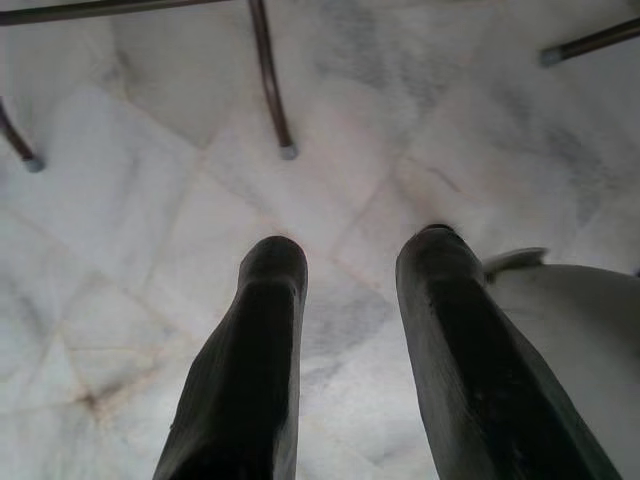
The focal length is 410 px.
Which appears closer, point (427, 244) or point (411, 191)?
point (427, 244)

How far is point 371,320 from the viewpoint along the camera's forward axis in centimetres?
60.6

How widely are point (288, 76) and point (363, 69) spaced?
0.11 meters

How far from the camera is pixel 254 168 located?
24.16 inches

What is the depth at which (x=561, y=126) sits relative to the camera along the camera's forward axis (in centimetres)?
55.7

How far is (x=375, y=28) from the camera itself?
579 mm

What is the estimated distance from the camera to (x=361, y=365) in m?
0.61

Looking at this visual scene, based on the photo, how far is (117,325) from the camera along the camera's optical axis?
66.5 cm

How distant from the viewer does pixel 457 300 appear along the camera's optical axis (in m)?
0.07

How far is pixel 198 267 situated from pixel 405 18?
18.76 inches

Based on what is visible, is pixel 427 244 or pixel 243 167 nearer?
pixel 427 244

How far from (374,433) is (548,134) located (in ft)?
1.64

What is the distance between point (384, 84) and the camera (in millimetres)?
583

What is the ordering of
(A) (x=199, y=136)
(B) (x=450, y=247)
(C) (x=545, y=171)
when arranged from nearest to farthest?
1. (B) (x=450, y=247)
2. (C) (x=545, y=171)
3. (A) (x=199, y=136)

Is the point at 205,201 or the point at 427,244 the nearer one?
the point at 427,244

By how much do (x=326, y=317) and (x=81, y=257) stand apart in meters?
0.41

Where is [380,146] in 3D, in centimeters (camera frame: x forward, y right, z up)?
(58.8, 8.4, 13.4)

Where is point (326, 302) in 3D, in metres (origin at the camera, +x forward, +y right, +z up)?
(0.614, 0.006, -0.094)

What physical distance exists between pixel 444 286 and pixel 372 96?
0.56 metres

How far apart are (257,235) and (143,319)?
0.773ft

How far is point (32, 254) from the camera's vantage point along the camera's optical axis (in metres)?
0.68

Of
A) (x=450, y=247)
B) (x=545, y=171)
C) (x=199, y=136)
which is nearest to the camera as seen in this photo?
(x=450, y=247)

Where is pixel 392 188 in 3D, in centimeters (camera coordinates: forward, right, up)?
(59.0, 10.1, 7.4)
